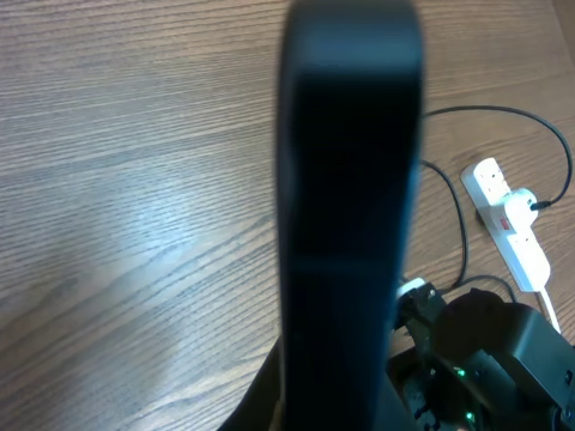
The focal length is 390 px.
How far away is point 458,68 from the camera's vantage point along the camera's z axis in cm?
58.1

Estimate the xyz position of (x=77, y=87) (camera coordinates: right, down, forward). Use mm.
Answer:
(-180, -109, 341)

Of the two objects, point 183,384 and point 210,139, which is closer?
point 183,384

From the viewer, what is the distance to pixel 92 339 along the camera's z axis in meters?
0.31

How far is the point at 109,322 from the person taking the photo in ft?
1.05

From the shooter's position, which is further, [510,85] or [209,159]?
[510,85]

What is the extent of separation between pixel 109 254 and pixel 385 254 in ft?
1.07

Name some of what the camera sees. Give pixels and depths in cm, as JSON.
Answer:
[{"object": "phone", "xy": [350, 180], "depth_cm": 4.4}]

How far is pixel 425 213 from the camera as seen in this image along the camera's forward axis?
1.633 feet

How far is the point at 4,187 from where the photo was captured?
30.6 centimetres

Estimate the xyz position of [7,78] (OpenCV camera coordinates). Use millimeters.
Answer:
(-222, -109, 319)

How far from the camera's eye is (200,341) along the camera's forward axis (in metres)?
0.35

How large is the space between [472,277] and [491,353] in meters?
0.32

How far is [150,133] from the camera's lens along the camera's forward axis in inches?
14.23

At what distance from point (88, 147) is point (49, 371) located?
0.586 feet

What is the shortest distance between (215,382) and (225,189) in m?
0.18

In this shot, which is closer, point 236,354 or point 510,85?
point 236,354

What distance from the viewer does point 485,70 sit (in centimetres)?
61.4
